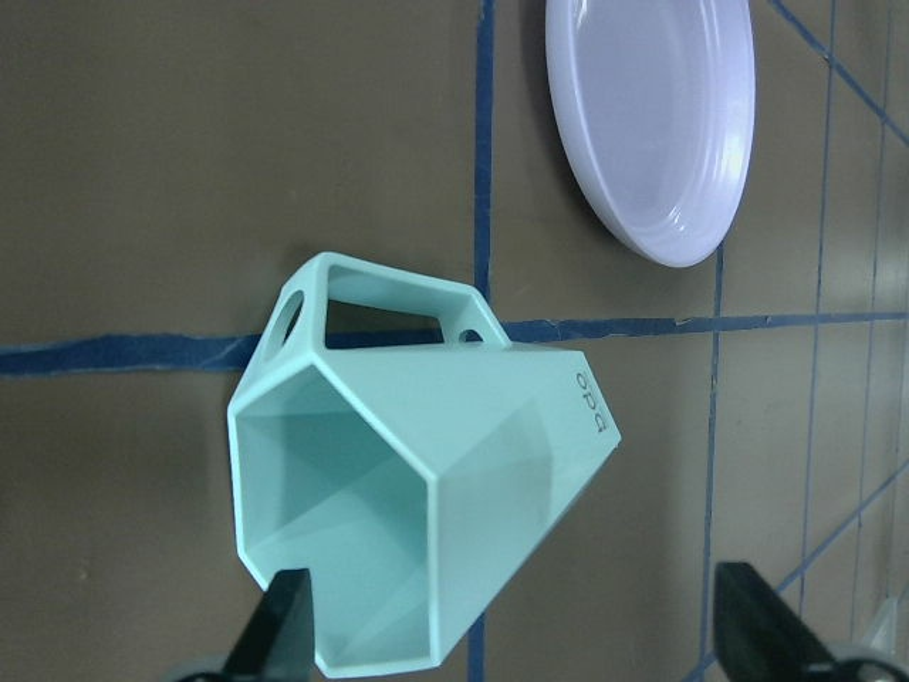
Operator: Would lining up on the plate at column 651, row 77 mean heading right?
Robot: Yes
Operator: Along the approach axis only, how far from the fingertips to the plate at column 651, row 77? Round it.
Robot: Approx. 0.21 metres.
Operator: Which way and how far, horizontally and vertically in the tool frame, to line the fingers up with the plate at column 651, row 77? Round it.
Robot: Right by 0.09 metres, up by 0.18 metres.
